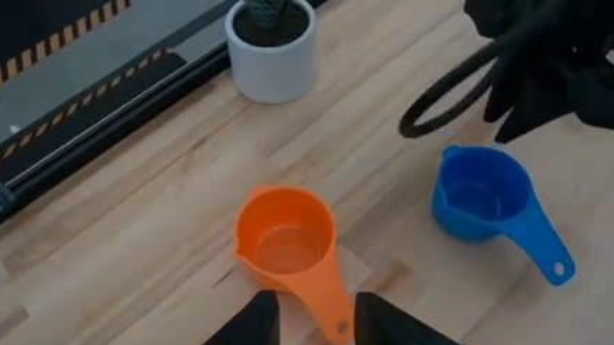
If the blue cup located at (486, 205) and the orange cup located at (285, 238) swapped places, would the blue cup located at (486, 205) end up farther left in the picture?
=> yes
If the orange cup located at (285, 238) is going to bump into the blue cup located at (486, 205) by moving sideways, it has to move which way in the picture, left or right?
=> right
